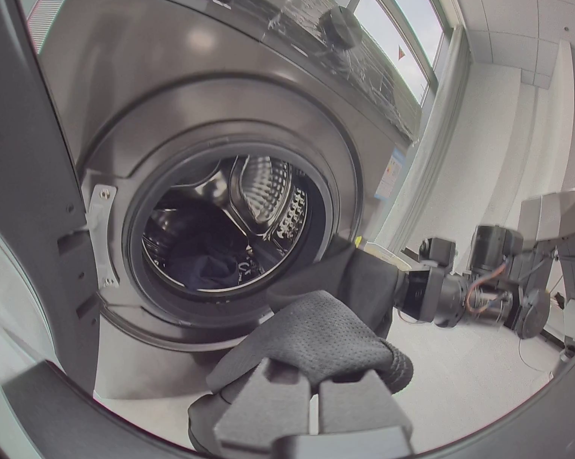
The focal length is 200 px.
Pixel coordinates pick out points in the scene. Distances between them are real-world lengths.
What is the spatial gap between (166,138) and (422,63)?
230.8cm

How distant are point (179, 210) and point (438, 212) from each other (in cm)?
253.4

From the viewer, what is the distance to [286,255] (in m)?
0.434

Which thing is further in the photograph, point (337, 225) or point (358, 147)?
point (337, 225)

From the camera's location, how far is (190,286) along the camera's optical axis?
0.347 m

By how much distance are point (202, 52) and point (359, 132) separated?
0.235 metres

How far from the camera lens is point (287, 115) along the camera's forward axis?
8.26 inches

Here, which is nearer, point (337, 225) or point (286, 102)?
point (286, 102)

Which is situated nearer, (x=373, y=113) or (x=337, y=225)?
(x=373, y=113)

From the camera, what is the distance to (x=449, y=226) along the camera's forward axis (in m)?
1.823

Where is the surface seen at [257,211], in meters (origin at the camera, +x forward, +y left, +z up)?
(0.607, 0.093, 0.055)

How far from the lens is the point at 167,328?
0.277 m

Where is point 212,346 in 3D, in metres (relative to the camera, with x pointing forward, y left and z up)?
(0.344, 0.149, -0.229)

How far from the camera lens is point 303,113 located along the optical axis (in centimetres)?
21.5

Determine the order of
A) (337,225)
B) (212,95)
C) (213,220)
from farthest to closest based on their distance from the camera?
(213,220), (337,225), (212,95)

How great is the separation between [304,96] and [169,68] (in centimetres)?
15.0

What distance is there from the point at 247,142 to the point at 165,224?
16.00 inches

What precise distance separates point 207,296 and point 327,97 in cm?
39.4

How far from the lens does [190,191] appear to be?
0.461 metres

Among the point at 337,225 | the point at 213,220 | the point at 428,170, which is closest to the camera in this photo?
the point at 337,225

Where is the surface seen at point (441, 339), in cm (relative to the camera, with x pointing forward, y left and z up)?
(86.7, -88.1, -68.7)

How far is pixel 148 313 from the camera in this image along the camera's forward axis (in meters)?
0.249

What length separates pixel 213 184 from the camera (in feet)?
1.567
